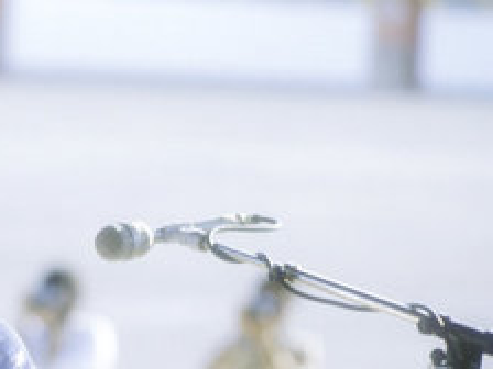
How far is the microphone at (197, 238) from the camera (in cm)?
442.2
